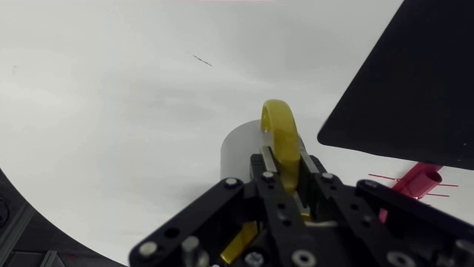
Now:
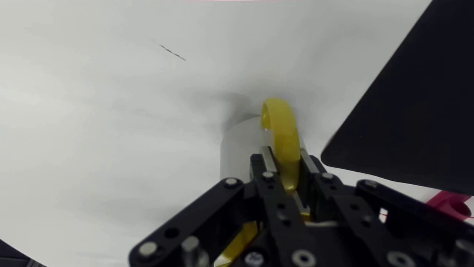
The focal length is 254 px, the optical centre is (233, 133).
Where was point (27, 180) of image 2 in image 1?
[78, 166]
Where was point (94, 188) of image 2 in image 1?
[132, 171]
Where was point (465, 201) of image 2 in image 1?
[438, 171]
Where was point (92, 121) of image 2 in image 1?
[136, 115]
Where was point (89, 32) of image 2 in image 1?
[141, 48]
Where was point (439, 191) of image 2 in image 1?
[416, 163]
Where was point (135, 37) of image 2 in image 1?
[175, 50]
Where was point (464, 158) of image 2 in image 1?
[433, 134]
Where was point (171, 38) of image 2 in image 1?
[202, 50]
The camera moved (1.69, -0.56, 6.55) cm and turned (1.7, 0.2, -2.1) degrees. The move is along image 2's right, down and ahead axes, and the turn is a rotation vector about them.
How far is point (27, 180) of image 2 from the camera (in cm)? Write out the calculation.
In image 1: (78, 166)
Lens distortion: small
With the camera's turn undone = (78, 166) rotated by (-1.7, -0.2, 2.1) degrees = (75, 168)
Disparity in x = 75 − 27 = 48 px
Pixels from centre = 75 − 233 = -158 px
Depth = (focal length × move right − pixels from centre × move ahead) / disparity = (254 × 1.69 − (-158) × 6.55) / 48 = (429.26 − (-1034.9)) / 48 = 1464.16 / 48 = 30.5 cm
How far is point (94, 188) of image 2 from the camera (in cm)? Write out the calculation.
In image 1: (132, 171)
Lens distortion: small
With the camera's turn undone = (132, 171) rotated by (-1.7, -0.2, 2.1) degrees = (129, 175)
Disparity in x = 129 − 94 = 35 px
Pixels from centre = 129 − 233 = -104 px
Depth = (focal length × move right − pixels from centre × move ahead) / disparity = (254 × 1.69 − (-104) × 6.55) / 35 = (429.26 − (-681.2)) / 35 = 1110.46 / 35 = 31.7 cm
